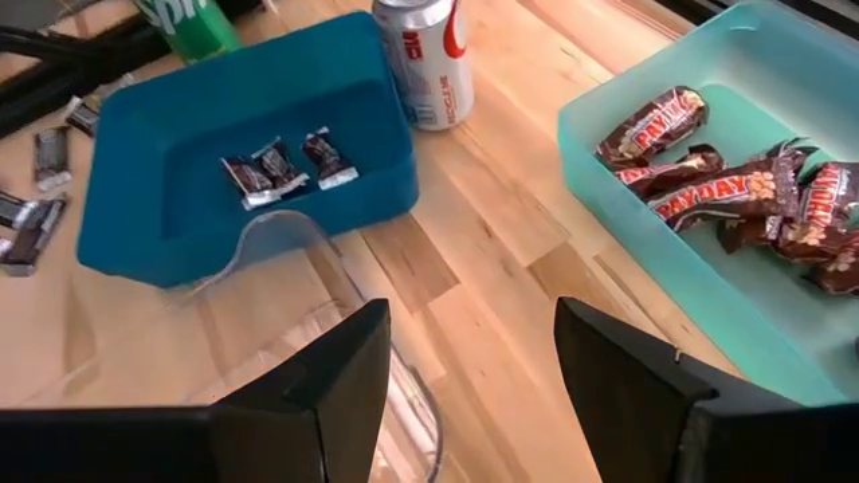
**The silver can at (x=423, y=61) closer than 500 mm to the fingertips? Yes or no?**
yes

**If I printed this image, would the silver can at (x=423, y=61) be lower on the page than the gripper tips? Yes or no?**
no

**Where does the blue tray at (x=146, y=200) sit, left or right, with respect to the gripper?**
left

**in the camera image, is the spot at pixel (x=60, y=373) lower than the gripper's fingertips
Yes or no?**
yes

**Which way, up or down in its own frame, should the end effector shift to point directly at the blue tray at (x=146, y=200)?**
down

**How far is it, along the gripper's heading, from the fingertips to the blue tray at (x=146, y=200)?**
27.9 cm

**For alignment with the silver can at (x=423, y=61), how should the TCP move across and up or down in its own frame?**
left by 2.3 cm, up by 6.8 cm

